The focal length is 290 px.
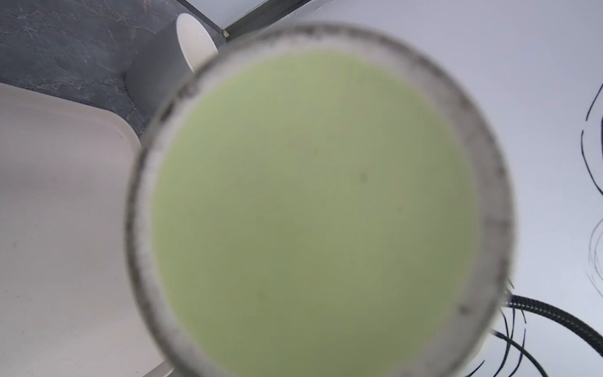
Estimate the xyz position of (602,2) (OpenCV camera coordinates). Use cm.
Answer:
(44.2, -25.5, 51.9)

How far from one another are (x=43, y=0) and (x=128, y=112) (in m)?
0.119

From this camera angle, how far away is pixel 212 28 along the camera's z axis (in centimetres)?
61.2

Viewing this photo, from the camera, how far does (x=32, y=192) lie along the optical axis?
0.713 feet

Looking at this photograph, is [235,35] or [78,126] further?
[235,35]

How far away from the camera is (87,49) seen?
0.310 metres

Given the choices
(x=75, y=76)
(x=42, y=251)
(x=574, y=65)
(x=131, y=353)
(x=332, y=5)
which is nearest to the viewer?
(x=42, y=251)

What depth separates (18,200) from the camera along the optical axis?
0.207 meters

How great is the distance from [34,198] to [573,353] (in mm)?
777

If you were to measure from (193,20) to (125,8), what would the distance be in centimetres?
12.9

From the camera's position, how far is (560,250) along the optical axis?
1.730 feet

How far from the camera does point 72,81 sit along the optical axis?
0.282 meters

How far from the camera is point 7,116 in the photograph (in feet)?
0.711

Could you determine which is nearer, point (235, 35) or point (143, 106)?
point (143, 106)

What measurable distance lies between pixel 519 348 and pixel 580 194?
0.260 meters

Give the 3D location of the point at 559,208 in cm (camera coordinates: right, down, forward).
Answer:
(41.6, 3.4, 52.9)

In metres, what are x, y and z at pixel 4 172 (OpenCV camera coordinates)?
(-0.233, -0.012, 0.204)

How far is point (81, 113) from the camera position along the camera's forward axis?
276 millimetres

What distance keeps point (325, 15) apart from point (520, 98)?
1.255 ft

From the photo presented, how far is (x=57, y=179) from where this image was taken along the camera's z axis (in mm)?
239

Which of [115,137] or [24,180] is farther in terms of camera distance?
[115,137]

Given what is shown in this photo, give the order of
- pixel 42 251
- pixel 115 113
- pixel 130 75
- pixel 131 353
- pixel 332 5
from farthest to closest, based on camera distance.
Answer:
pixel 332 5 > pixel 130 75 > pixel 115 113 > pixel 131 353 > pixel 42 251

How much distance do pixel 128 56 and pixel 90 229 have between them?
0.742 feet
